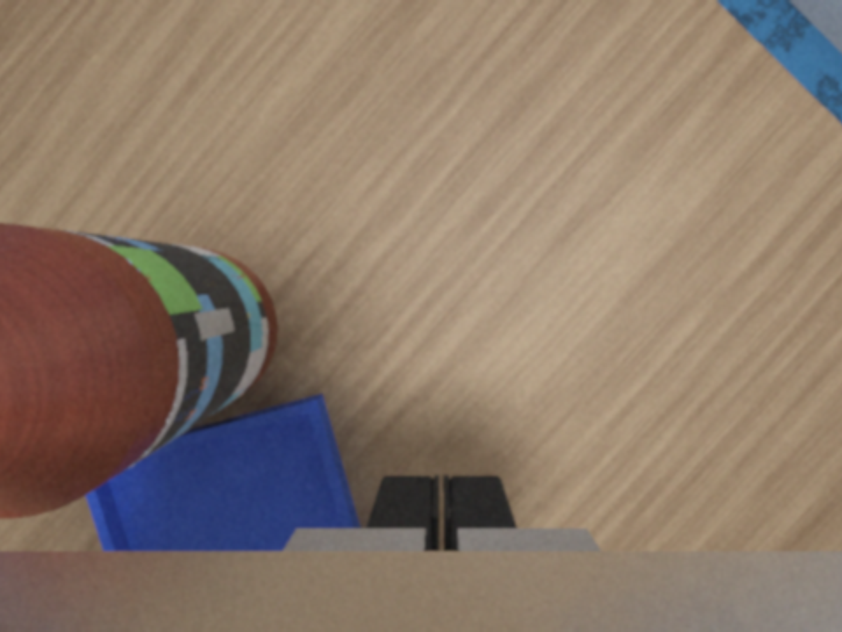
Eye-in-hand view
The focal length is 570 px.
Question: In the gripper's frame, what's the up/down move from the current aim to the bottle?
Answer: Up by 4.0 centimeters

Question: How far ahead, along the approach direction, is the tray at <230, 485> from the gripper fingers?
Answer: 8.6 centimeters

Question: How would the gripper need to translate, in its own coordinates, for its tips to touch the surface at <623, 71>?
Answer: Right by 7.4 centimeters, up by 14.3 centimeters, forward by 8.7 centimeters

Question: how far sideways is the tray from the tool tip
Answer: Left by 8.7 centimeters

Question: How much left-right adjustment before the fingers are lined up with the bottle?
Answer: Left by 7.4 centimeters

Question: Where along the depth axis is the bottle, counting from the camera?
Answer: 10.9 centimeters

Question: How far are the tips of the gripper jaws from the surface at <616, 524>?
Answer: 12.8 centimeters

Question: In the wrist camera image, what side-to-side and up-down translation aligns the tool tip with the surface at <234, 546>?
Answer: Left by 8.6 centimeters, down by 5.2 centimeters

